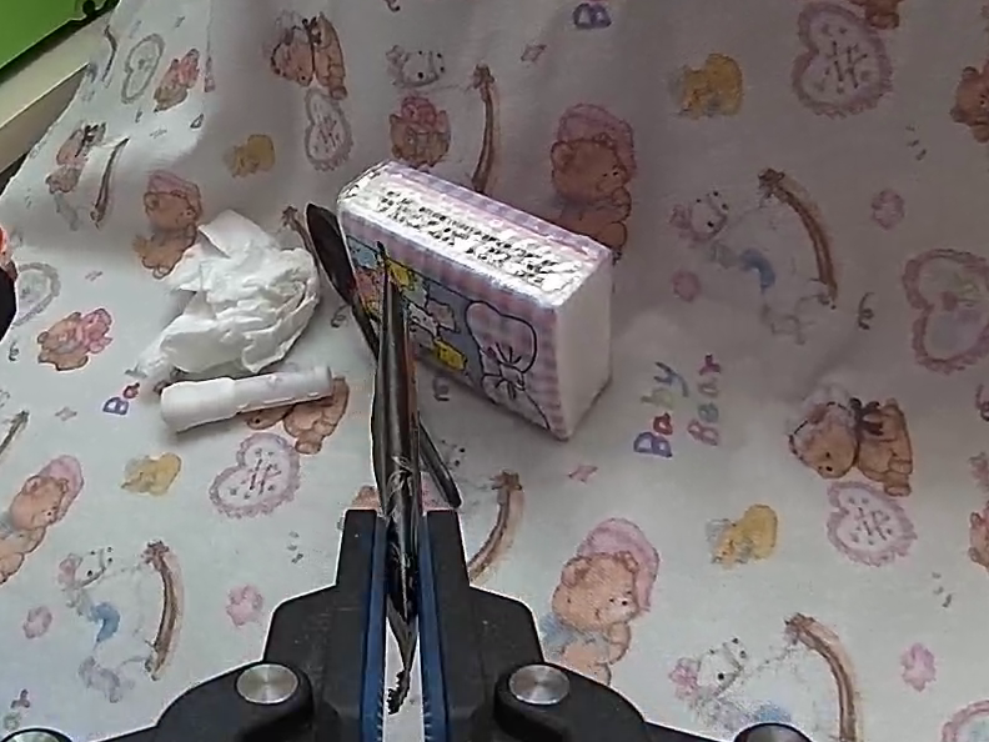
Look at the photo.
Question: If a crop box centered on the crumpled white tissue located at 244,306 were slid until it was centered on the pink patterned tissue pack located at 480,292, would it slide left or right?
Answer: Right

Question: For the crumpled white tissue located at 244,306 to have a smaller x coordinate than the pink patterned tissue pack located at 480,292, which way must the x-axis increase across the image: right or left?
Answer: Right

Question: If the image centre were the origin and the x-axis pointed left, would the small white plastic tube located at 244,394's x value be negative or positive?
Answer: Positive

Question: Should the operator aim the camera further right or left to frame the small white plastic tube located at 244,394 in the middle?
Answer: Left

